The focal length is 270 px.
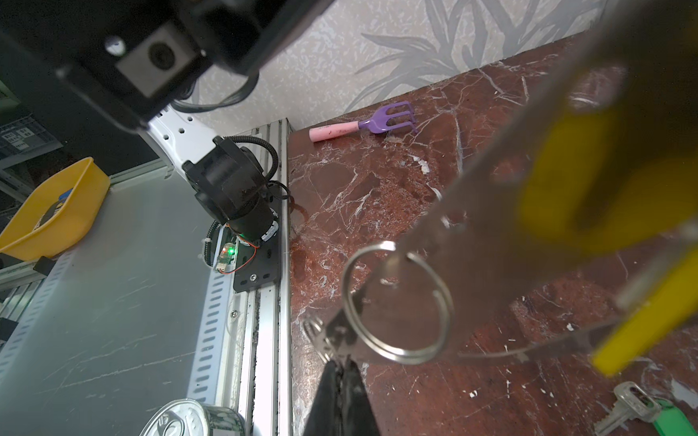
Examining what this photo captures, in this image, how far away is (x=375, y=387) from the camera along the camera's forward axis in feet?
0.91

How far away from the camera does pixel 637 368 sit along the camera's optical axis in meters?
0.24

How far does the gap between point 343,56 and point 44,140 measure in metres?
2.34

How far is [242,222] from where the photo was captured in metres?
0.37

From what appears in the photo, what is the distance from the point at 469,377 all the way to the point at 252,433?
9.07 inches

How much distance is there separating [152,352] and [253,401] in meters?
0.17

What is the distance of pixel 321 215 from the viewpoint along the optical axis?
1.426 ft

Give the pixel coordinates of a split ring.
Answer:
(397, 304)

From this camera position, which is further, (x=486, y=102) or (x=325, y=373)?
(x=486, y=102)

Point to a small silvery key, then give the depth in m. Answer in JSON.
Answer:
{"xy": [640, 407], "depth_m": 0.227}

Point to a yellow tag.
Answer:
[661,308]

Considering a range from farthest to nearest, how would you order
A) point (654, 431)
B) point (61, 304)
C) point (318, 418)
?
point (61, 304) > point (654, 431) > point (318, 418)

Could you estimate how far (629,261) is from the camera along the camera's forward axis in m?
0.29

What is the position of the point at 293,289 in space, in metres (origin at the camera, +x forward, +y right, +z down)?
(0.367, -0.077, 0.092)

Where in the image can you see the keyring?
(503, 208)

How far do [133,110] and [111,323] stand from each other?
0.49 meters

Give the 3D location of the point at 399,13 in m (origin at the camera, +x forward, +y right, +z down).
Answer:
(0.543, 0.100, -0.382)

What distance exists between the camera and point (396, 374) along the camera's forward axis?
280 mm

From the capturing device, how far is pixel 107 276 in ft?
1.53

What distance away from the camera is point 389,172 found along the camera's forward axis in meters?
0.46

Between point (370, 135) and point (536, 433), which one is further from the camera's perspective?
point (370, 135)
